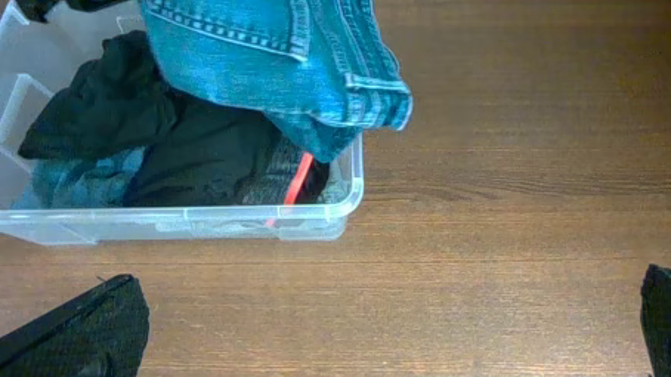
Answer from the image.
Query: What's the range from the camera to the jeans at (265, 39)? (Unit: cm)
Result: I'd estimate 35 centimetres.
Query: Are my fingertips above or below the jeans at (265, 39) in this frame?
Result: The fingertips appear below the jeans at (265, 39) in the frame.
